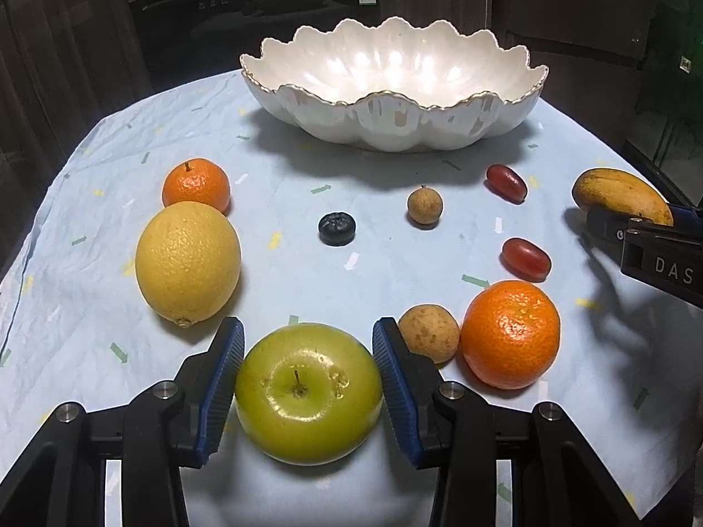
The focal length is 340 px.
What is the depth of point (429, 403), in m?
0.072
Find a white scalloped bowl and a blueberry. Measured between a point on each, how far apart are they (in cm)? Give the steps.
White scalloped bowl: pixel (393, 123), depth ≈ 20.1 cm
Blueberry: pixel (337, 228), depth ≈ 19.3 cm
Offset in the image plane ≈ 7.5 cm
Depth offset = 20.1 - 19.3 = 0.8 cm
Distance = sqrt(offset in the image plane^2 + depth offset^2) = sqrt(7.5^2 + 0.8^2) = 7.5 cm
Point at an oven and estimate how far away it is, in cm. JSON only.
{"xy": [251, 8], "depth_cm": 66.5}
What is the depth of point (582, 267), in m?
0.154
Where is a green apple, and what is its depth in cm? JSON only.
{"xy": [308, 391], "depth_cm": 9.0}
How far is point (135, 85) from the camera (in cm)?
73.5
